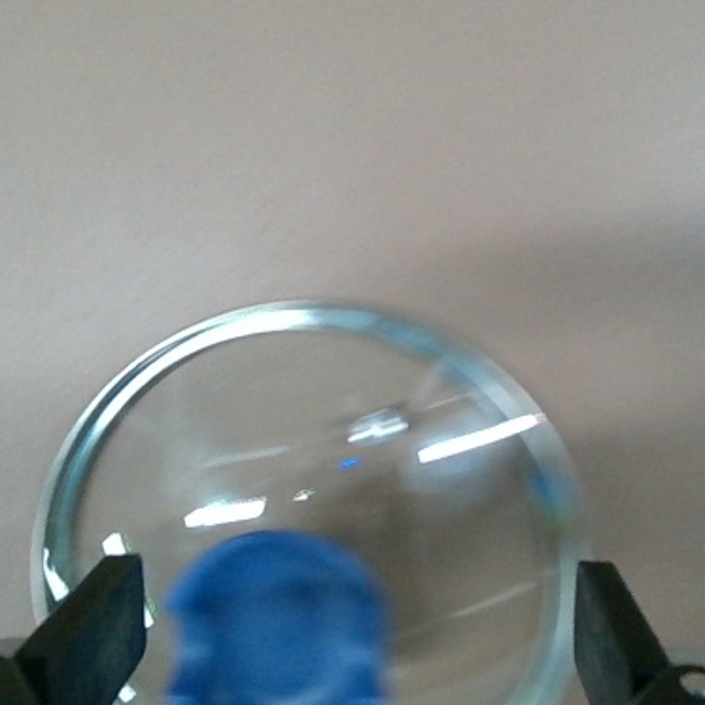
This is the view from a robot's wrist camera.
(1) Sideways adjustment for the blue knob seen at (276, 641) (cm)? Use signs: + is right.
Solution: -2.1
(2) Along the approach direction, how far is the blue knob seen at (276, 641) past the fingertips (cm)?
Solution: 1.3
